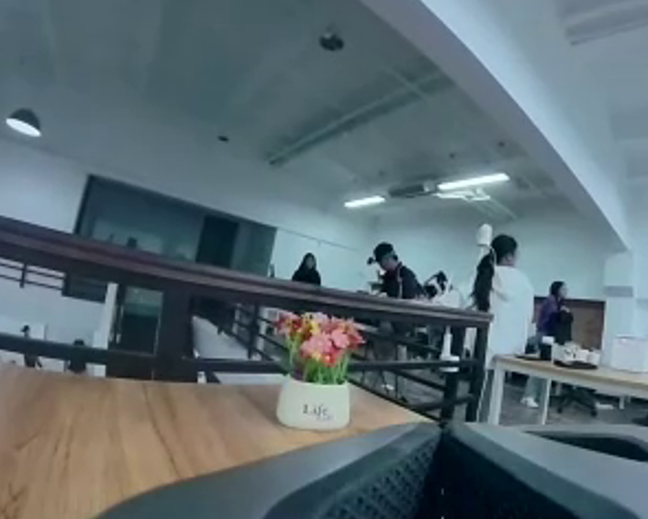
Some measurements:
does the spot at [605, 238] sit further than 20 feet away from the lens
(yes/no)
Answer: No
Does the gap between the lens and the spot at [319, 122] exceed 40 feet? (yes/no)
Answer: No
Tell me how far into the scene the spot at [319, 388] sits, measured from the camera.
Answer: 1.7 feet
